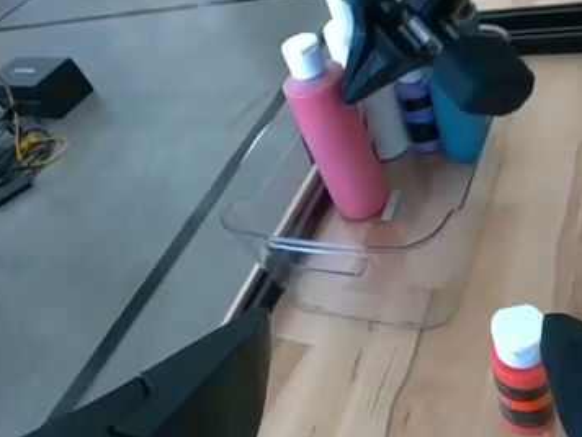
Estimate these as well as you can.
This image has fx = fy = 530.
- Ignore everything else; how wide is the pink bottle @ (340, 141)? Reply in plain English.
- Somewhere near 2.0 in.
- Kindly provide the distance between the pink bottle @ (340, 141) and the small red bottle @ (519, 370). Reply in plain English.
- 9.0 in or so.
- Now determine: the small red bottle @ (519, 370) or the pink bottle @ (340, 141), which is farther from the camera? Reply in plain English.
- Farther: the pink bottle
